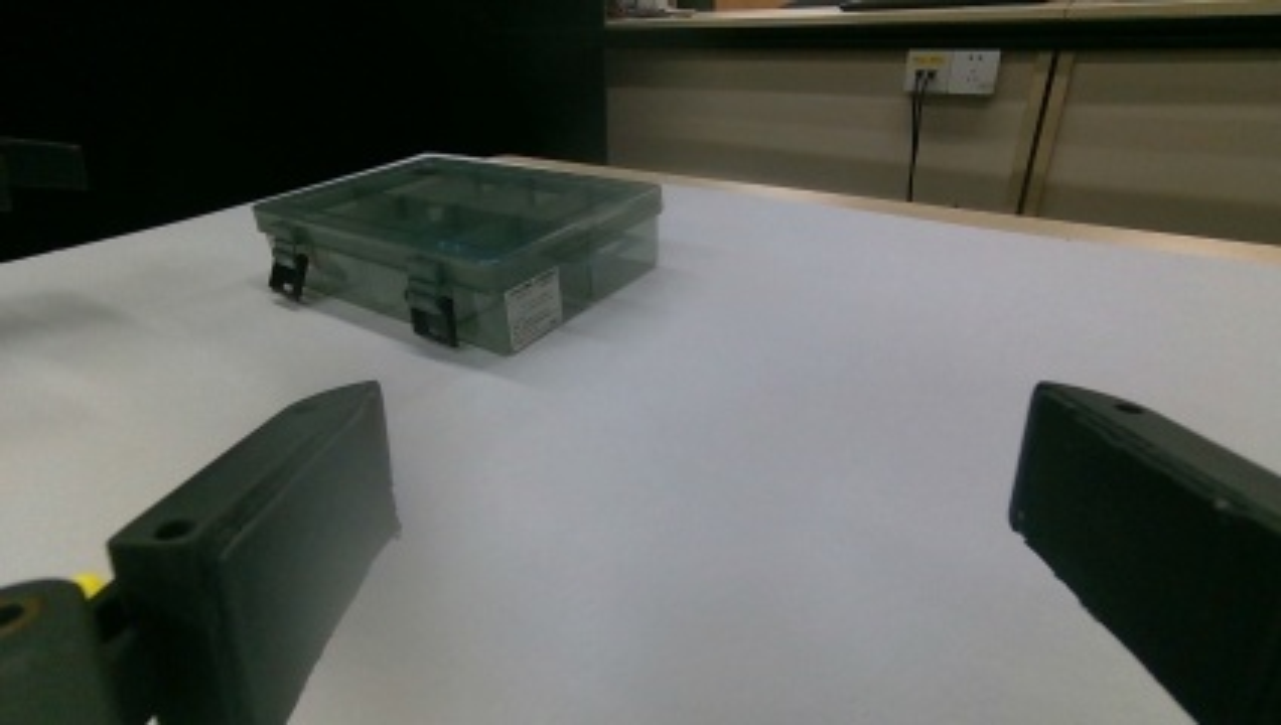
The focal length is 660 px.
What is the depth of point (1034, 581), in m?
0.172
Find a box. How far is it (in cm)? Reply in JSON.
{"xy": [478, 249], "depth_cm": 28.3}
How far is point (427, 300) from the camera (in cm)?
29.0
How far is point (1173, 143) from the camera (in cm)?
119.0
